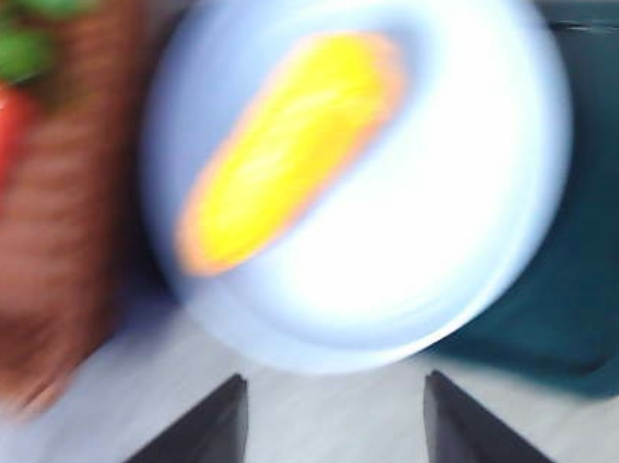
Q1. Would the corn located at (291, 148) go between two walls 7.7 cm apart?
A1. yes

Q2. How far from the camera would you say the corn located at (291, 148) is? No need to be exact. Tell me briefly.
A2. Maybe 28 cm.

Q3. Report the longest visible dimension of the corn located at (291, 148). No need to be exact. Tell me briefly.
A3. Approximately 14 cm.

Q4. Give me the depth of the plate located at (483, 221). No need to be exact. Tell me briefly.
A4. Somewhere near 28 cm.

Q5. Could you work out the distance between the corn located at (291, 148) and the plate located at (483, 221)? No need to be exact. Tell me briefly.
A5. Close to 9 cm.

